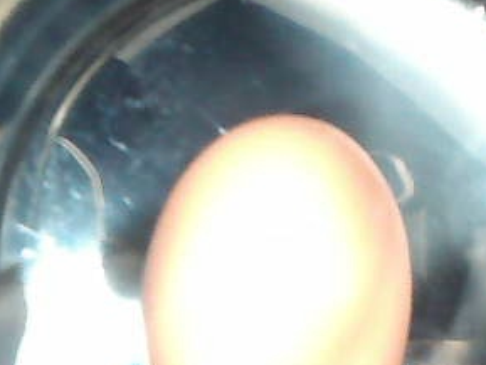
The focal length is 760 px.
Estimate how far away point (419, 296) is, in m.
0.163
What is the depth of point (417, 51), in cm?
16.7
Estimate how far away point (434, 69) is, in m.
0.167
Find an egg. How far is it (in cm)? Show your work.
Position in the image: (278, 295)
Edges: (143, 309), (412, 295)
Size in the image = sqrt((412 - 143)^2 + (309 - 295)^2) = 269 px
Physical size ≈ 3.9 cm
Distance = focal length * physical size / size in the image = 760 * 3.9 / 269 = 11.0 cm
